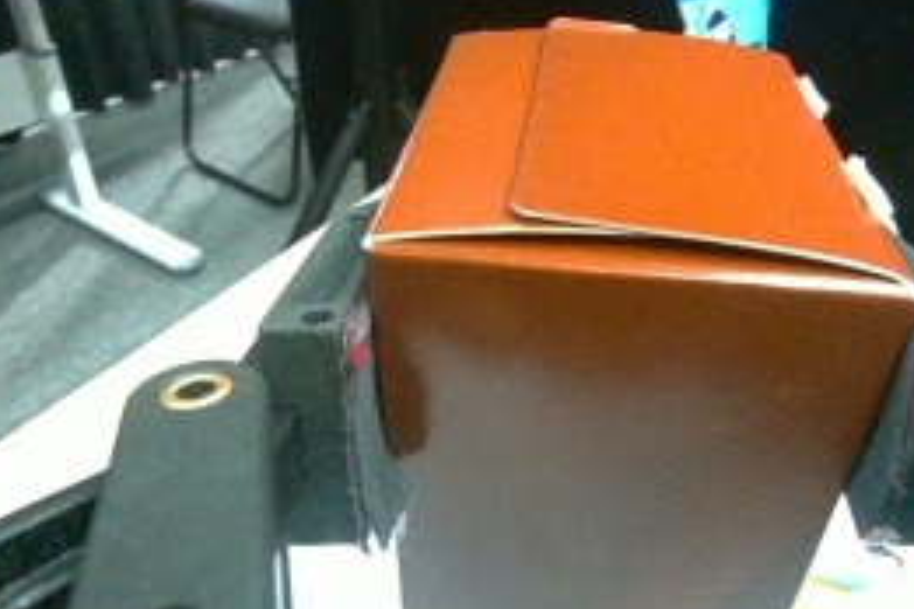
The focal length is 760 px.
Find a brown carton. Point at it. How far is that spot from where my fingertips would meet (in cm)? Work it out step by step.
Where the fingertips would meet: pixel (593, 283), depth ≈ 11.4 cm
Brown carton: pixel (646, 295), depth ≈ 7.5 cm
Ahead = object depth - fingertip depth = 7.5 - 11.4 = -3.9 cm
Right of the fingertips ≈ 0.2 cm
Down from the fingertips ≈ -0.1 cm
Straight-line distance = √(ahead² + right² + down²) = √((-3.9)² + 0.2² + (-0.1)²) = 3.9 cm
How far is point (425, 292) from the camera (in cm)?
7.7
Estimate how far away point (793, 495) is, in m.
0.088
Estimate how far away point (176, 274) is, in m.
1.553
